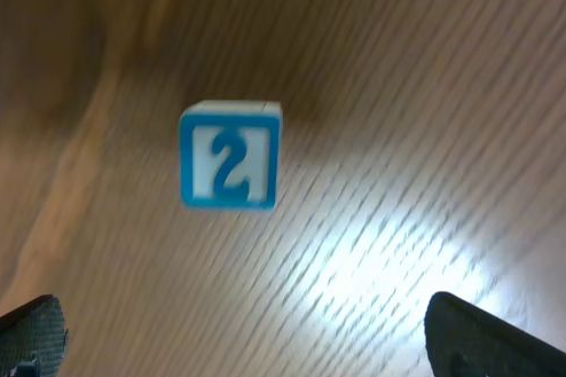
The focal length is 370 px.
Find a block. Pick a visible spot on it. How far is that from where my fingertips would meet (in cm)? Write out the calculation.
Where the fingertips would meet: pixel (238, 323), depth: about 9.5 cm
Block: pixel (228, 128), depth: about 11.0 cm
Ahead = object depth - fingertip depth = 11.0 - 9.5 = 1.5 cm
Right of the fingertips: about -0.3 cm
Down from the fingertips: about -5.2 cm
Straight-line distance = sqrt(ahead^2 + right^2 + down^2) = sqrt(1.5^2 + (-0.3)^2 + (-5.2)^2) = 5.4 cm
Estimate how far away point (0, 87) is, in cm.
14.4
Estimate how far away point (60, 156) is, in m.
0.150
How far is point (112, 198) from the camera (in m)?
0.154
